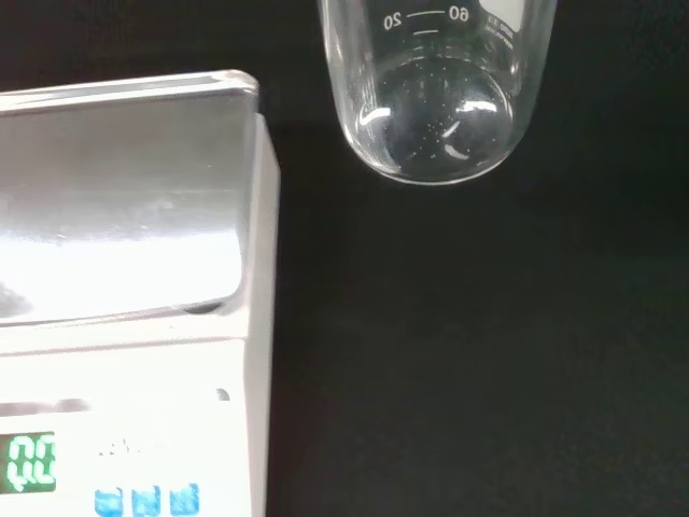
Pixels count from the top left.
### i need the depth for the spot at (117, 179)
Reply in plain English.
The camera is 339 millimetres from the spot at (117, 179).

### what is distance between the spot at (34, 205) and the spot at (75, 338)
Reply in plain English.
Approximately 83 millimetres.

### The spot at (13, 316) and the spot at (128, 447): distance? Reply in plain English.
~78 millimetres

### Can you measure the spot at (111, 455) to the spot at (383, 284)? Reply in plain English.
The distance is about 160 millimetres.

### Depth estimate for the spot at (111, 455), please. Reply in plain English.
Roughly 277 millimetres.

### Okay, the spot at (383, 284) versus the spot at (128, 447): which one's closer to the camera? Reply in plain English.
That would be the spot at (128, 447).

### what is distance of the spot at (13, 316) to the camera
Reply in plain English.
Estimated at 292 millimetres.

### How far does the spot at (34, 205) lie from the point of view of this shot? Reply in plain English.
The spot at (34, 205) sits about 334 millimetres away.

